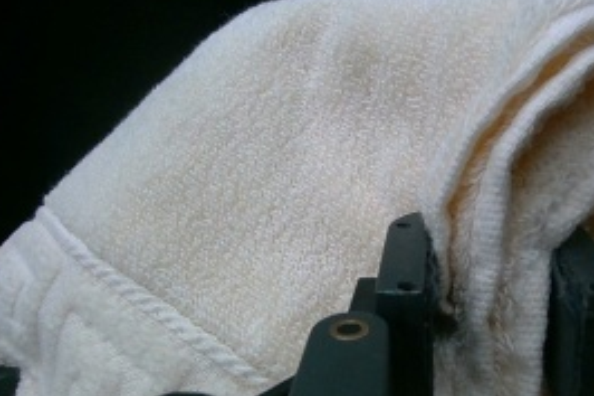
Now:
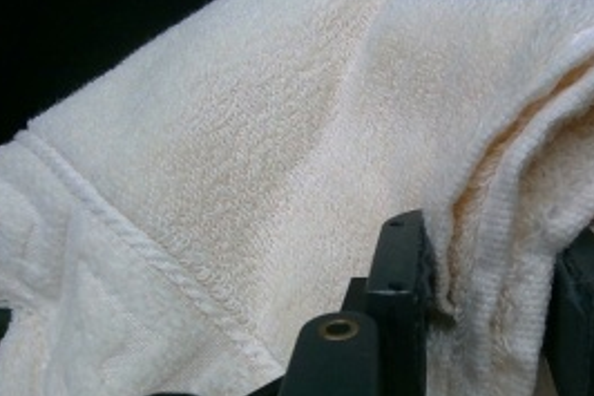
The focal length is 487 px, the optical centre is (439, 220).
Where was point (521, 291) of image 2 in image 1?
moved
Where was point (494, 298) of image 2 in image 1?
moved
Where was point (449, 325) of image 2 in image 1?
moved
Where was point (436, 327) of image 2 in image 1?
moved
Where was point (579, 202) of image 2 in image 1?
moved
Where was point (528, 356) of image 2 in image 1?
moved
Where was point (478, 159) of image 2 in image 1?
moved
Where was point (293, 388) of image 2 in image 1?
on the gripper
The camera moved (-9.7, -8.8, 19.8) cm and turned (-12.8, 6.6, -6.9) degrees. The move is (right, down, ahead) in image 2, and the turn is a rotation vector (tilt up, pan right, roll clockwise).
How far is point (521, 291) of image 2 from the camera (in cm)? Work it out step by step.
Same point in image 1: it moved, so can't triangulate
Depth by eye ≈ 7.3 cm
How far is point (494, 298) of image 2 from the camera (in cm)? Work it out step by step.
Same point in image 1: it moved, so can't triangulate
Depth by eye ≈ 7.3 cm
